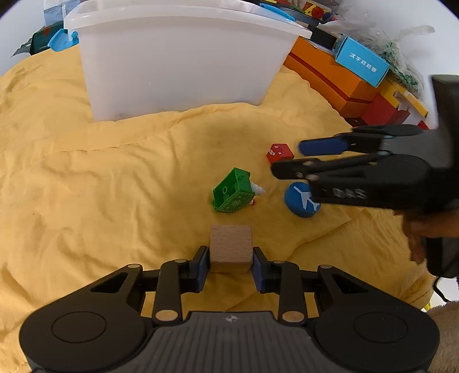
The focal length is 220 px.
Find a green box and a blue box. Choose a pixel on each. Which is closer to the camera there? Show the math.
Green box: at (233, 193), depth ≈ 16.9 cm
Blue box: at (356, 57), depth ≈ 27.2 cm
Depths: 16.9 < 27.2
Closer to the camera: green box
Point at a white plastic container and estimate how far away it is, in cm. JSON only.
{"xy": [152, 56], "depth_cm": 15.5}
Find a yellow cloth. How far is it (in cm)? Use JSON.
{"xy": [94, 198], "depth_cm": 15.6}
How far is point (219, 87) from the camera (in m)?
0.231
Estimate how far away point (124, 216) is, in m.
0.159
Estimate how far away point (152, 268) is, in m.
0.147
